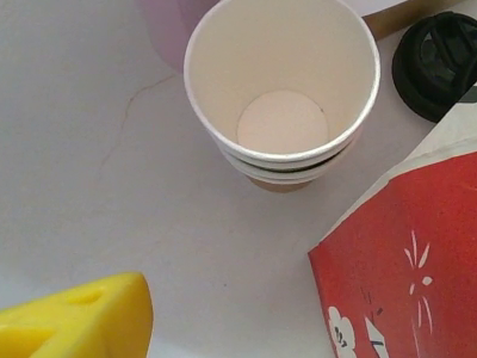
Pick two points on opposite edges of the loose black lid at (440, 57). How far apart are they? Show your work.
True size ≈ 8.3 cm
Edge pixels: (401, 98), (475, 21)
Size in pixels = √((475 − 401)² + (98 − 21)²) = 107 px
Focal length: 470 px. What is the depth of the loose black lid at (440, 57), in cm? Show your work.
Depth = focal length × true size / size in pixels = 470 × 8.3 / 107 = 36.5 cm
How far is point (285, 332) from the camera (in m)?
0.311
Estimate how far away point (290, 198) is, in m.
0.341
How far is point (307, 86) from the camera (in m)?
0.303
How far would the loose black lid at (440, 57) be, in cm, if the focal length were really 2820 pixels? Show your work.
Depth = focal length × true size / size in pixels = 2820 × 8.3 / 107 = 218.7 cm
